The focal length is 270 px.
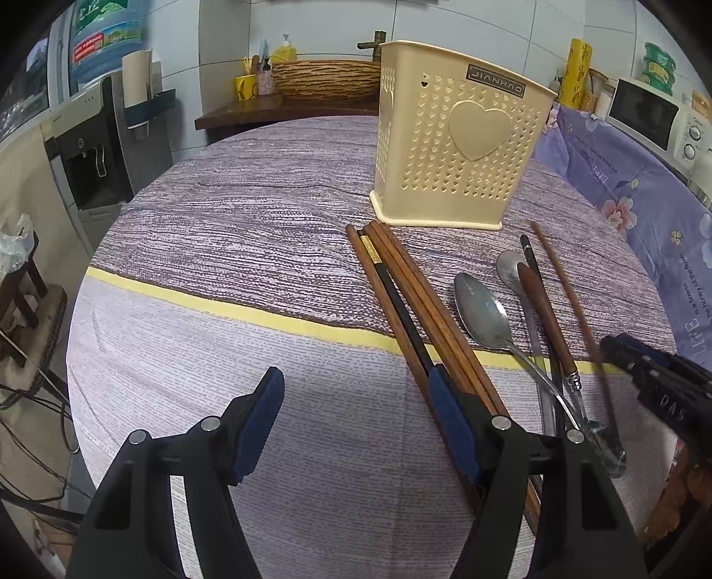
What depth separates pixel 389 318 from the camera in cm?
16.2

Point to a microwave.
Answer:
[645,116]

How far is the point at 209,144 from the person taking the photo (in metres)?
0.71

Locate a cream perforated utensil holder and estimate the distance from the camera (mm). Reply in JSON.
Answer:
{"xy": [459, 152], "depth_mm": 179}

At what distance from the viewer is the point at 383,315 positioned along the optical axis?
0.546ft

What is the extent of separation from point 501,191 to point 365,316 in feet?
0.57

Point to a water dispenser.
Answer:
(103, 134)

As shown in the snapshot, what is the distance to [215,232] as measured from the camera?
8.16 inches

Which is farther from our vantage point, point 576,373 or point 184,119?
point 184,119

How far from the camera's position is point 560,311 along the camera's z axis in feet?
0.59

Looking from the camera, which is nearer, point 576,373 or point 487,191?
point 576,373

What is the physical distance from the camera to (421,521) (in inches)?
3.59

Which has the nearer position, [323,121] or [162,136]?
[323,121]

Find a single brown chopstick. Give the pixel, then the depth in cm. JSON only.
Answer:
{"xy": [561, 276], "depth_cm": 20.9}

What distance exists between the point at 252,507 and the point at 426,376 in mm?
110

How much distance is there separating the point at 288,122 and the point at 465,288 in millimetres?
494

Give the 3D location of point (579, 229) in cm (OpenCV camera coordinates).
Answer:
(32.0, -10.0, 28.6)

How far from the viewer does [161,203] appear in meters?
0.24

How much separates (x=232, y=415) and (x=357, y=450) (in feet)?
0.21

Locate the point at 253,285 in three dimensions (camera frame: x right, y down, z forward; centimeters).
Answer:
(-6.9, -0.9, 17.4)

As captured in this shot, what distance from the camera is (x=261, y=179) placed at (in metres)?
0.28

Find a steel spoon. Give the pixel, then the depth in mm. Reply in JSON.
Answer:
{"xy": [483, 312], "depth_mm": 155}

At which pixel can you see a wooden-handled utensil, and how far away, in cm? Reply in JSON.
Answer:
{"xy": [543, 312], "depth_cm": 16.4}
